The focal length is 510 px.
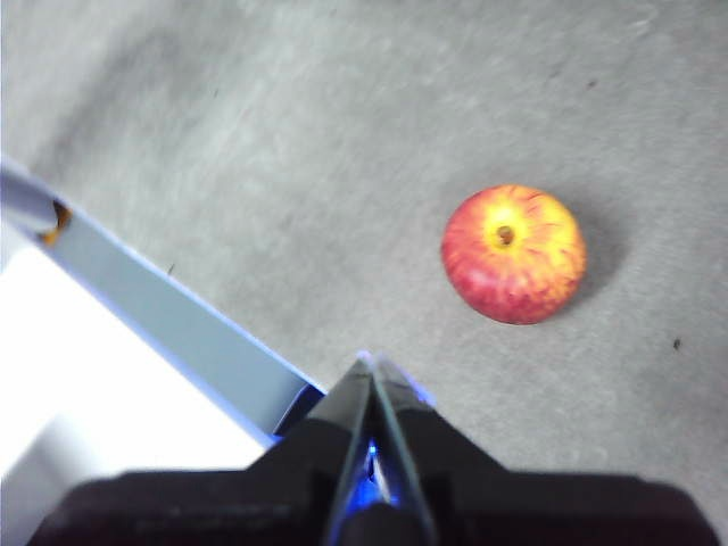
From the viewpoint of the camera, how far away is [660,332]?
27.4 cm

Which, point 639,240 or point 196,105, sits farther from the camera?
point 196,105

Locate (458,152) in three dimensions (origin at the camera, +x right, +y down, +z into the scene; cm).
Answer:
(5.8, -8.0, 34.8)

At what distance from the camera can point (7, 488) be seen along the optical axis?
409 mm

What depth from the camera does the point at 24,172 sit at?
0.519m

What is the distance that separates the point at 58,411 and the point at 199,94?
29.0cm

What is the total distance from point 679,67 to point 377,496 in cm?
31.3

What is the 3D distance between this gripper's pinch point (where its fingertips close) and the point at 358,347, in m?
0.202

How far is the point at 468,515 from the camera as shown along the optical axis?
0.175 feet

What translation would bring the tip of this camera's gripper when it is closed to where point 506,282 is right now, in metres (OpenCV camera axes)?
(0.065, -0.020, 0.113)

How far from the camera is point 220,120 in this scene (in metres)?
0.439

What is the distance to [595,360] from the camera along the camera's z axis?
11.11 inches

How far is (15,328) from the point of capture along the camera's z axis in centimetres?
46.1

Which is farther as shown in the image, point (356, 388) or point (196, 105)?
point (196, 105)

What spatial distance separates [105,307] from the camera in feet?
1.422

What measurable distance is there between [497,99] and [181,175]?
264mm

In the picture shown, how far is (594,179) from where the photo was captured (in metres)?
0.310

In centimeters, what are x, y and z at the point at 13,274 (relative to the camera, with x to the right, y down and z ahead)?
(-34.0, 0.3, 48.6)

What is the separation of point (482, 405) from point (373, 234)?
0.438 ft

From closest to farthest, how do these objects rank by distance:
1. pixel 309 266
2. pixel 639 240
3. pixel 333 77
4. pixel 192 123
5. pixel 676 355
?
pixel 676 355, pixel 639 240, pixel 309 266, pixel 333 77, pixel 192 123

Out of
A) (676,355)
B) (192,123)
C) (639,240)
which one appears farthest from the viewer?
(192,123)

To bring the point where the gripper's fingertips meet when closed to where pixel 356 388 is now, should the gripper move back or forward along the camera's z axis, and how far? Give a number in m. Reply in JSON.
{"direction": "back", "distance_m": 0.023}

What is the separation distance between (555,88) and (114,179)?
377 mm

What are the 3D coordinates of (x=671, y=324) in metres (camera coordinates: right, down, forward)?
(0.158, 0.028, 0.274)

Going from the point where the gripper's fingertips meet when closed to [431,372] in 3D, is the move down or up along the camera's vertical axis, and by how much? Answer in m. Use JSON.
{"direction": "down", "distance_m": 0.036}

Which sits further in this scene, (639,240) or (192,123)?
(192,123)

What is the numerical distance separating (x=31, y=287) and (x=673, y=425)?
0.514m
